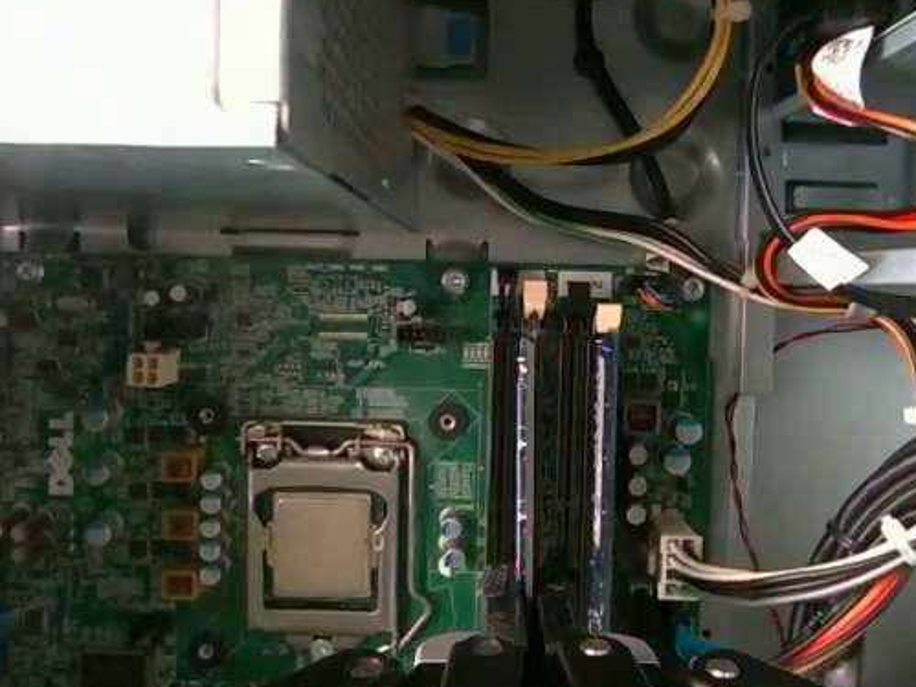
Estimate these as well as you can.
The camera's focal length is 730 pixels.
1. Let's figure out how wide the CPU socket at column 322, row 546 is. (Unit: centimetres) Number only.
4.6
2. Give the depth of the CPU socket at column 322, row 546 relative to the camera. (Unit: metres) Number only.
0.220
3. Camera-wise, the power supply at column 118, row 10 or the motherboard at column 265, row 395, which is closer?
power supply
